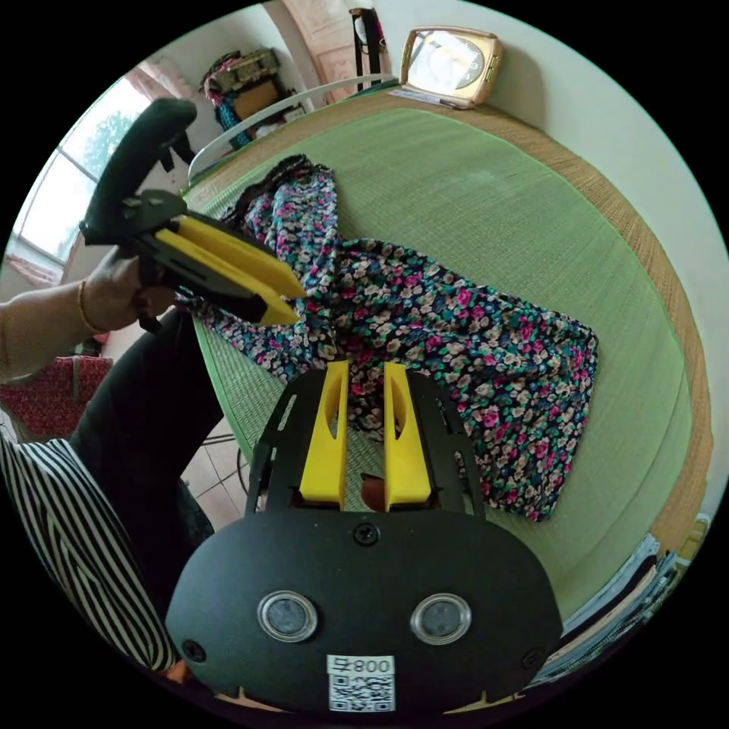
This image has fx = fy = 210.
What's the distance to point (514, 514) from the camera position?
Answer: 15.2 cm.
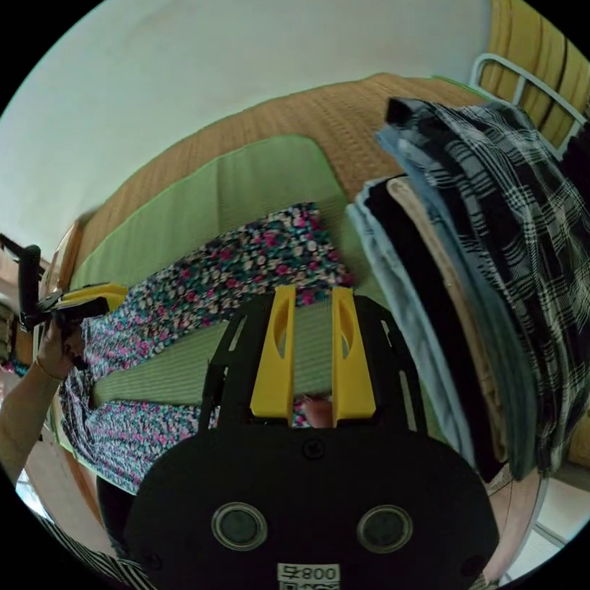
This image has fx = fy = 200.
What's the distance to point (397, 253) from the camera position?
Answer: 16.2 cm.
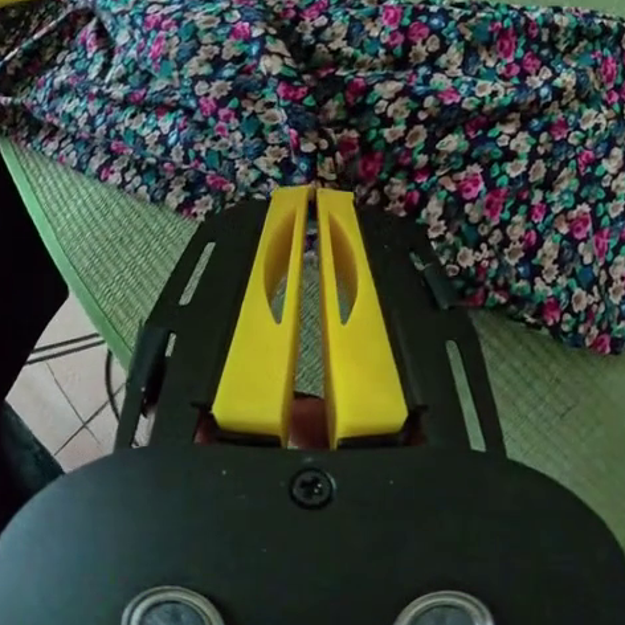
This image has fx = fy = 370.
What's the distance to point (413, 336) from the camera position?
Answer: 7.8 cm.
